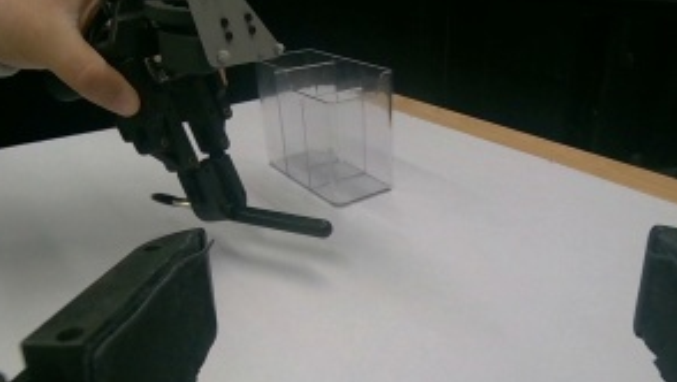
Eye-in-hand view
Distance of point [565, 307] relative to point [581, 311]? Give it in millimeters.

Roughly 9 mm.

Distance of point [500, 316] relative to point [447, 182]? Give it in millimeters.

Roughly 183 mm.

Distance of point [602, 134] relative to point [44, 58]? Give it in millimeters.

Roughly 1624 mm.

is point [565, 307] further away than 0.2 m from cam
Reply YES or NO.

YES

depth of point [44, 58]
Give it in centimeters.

27.8 cm.

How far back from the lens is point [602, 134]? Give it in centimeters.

155.1 cm or so.

